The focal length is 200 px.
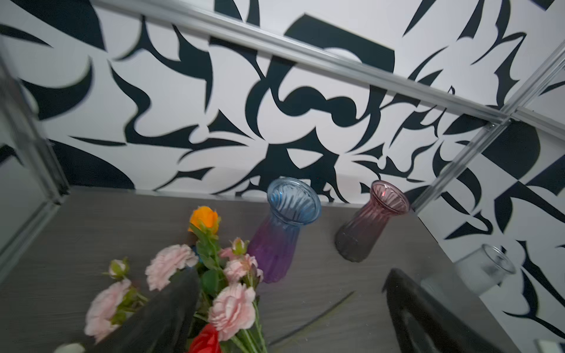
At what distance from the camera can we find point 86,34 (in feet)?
1.11

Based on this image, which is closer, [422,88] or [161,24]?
[161,24]

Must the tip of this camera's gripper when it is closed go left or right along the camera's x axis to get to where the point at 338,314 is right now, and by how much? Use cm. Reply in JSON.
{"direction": "right", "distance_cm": 11.1}

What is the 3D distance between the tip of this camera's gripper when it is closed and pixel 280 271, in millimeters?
380

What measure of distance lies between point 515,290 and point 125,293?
985 mm

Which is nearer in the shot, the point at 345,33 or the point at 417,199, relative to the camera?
the point at 345,33

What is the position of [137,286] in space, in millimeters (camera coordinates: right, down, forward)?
(-287, 207, 371)

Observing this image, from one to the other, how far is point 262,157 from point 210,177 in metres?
0.16

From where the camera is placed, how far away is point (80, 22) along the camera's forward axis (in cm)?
32.9

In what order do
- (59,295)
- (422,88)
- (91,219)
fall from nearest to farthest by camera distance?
(59,295), (91,219), (422,88)

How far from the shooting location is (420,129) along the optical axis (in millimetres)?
630

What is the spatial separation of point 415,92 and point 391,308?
1.826ft

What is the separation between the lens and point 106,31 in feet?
1.12

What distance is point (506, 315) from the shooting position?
1.961 ft

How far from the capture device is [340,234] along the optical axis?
0.57 meters

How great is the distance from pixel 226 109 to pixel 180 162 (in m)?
0.20

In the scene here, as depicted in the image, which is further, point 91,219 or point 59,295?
point 91,219

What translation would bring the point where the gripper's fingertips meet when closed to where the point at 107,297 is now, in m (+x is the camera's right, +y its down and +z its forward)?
(-0.275, 0.131, 0.203)

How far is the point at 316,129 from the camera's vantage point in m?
0.55

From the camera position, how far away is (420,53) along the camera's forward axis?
1.553ft

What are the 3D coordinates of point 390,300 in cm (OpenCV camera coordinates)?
(4.6, 5.7, 9.1)

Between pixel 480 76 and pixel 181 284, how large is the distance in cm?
79.2

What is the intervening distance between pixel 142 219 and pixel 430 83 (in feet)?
2.63

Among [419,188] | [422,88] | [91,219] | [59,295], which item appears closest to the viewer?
[59,295]

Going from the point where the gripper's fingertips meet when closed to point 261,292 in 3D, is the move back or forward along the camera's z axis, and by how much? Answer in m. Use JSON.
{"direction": "forward", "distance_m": 0.337}

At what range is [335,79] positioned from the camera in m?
0.48

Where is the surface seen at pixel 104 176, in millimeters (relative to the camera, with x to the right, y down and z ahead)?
(-481, 18, 509)
